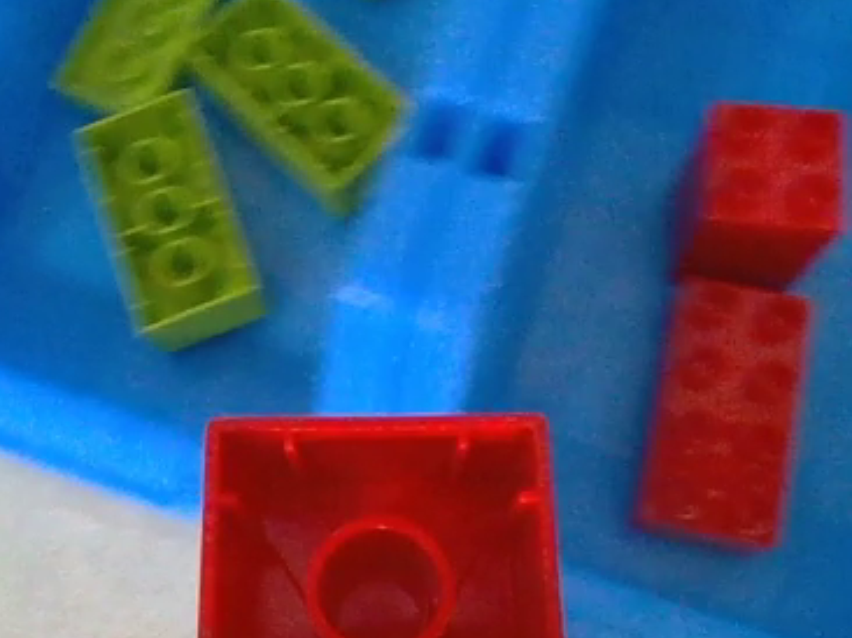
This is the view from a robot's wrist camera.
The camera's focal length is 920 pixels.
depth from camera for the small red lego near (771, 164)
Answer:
213 millimeters
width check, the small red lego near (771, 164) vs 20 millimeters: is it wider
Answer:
yes
